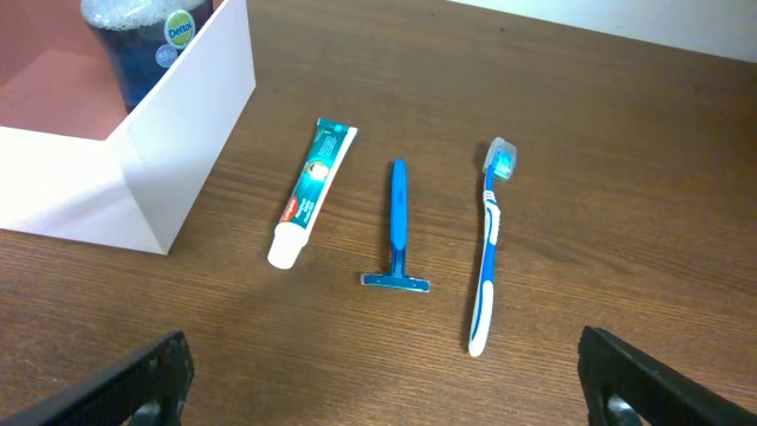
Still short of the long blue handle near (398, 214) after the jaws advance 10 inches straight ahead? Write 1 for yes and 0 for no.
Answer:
0
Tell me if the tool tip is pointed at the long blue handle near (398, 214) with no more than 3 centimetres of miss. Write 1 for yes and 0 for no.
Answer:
0
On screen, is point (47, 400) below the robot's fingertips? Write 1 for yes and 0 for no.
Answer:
1
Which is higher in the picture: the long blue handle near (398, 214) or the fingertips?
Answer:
the long blue handle near (398, 214)
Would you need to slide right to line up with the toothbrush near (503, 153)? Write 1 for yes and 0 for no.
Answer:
1
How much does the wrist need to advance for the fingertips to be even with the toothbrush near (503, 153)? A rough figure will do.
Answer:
24 centimetres
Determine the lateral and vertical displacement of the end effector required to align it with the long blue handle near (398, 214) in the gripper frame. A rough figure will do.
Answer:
right by 1 centimetre, then down by 4 centimetres
